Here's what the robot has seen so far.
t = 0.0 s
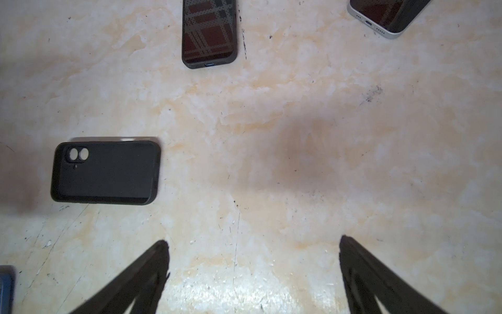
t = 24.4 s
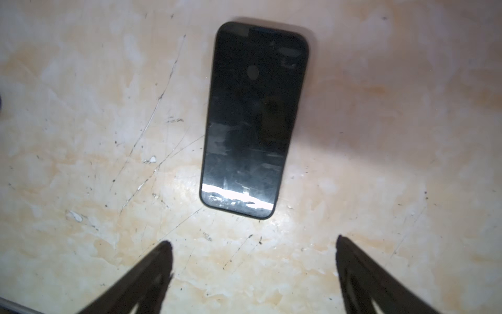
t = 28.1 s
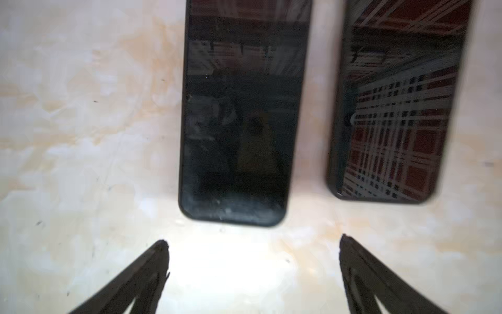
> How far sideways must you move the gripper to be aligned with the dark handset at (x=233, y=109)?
11mm left
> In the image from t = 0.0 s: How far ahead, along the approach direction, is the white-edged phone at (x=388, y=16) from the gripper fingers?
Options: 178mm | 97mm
178mm
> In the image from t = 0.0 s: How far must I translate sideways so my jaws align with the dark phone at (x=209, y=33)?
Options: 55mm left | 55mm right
55mm left
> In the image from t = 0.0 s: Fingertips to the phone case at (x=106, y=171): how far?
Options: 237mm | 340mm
237mm
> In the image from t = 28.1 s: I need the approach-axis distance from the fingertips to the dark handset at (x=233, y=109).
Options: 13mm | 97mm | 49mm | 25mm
49mm
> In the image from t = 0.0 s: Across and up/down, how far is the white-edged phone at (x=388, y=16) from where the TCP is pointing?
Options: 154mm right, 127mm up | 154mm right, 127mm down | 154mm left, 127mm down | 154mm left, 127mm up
154mm right, 127mm up
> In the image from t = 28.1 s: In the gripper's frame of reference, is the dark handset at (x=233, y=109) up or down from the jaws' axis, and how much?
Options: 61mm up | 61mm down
61mm up
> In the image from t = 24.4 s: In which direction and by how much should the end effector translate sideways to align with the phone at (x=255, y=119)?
3mm right
